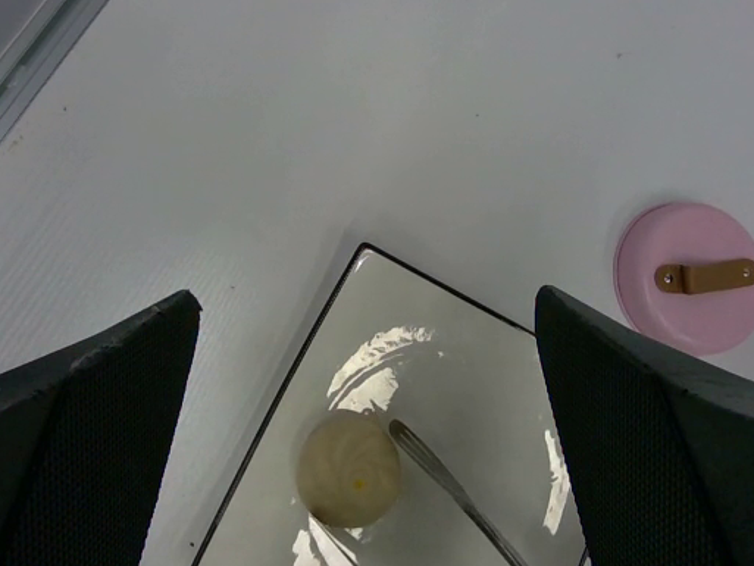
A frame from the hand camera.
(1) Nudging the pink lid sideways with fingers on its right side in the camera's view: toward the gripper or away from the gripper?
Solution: Toward the gripper.
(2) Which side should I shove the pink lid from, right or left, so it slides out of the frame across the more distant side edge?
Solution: Right.
